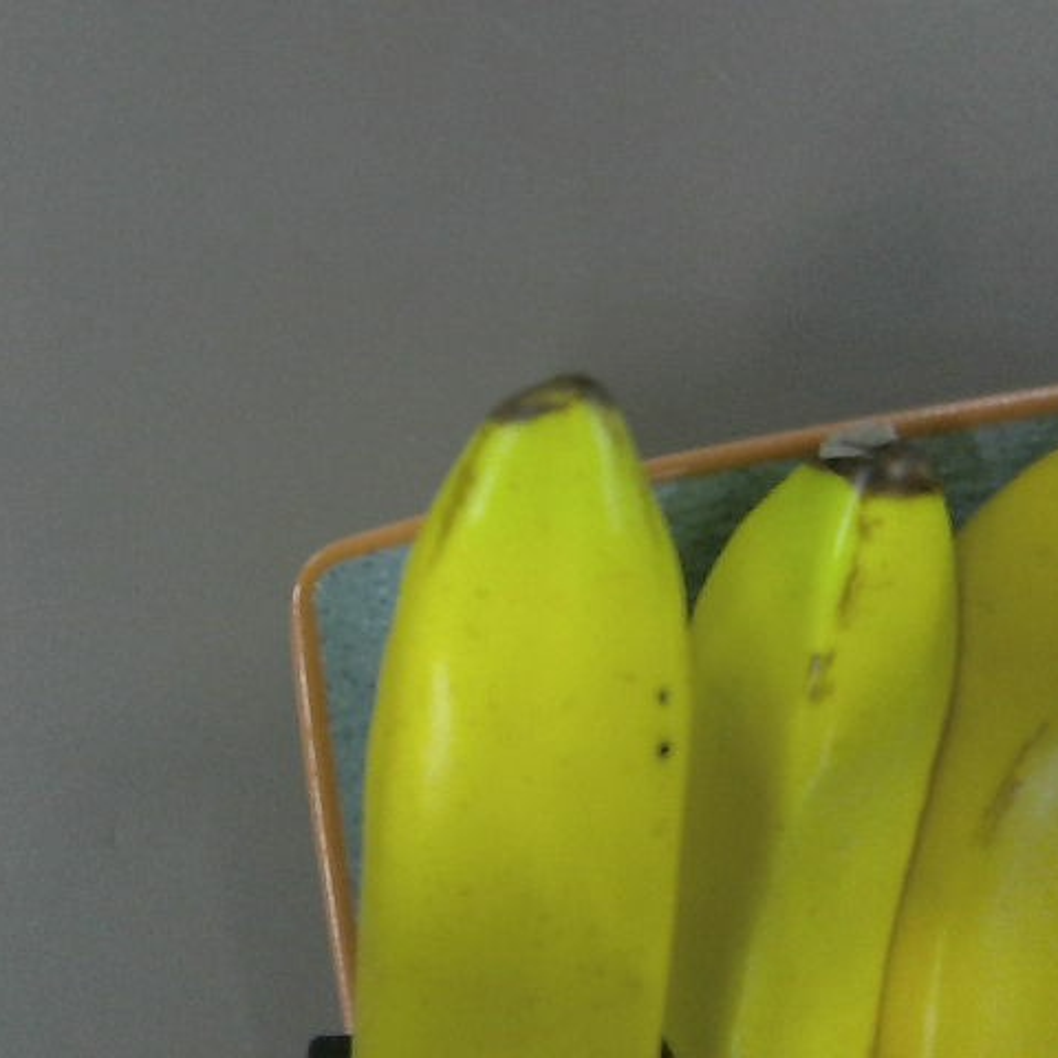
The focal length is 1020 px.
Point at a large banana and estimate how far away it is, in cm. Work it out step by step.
Location: (530, 739)
Edge pixels: (375, 712), (687, 729)
Size in the image = sqrt((687 - 375)**2 + (729 - 712)**2) = 312 px
Physical size ~ 3.3 cm
Distance from the camera = focal length * physical size / size in the image = 1020 * 3.3 / 312 = 10.8 cm
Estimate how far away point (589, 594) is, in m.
0.10
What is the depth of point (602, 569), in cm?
10.0
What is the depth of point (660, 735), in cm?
10.4
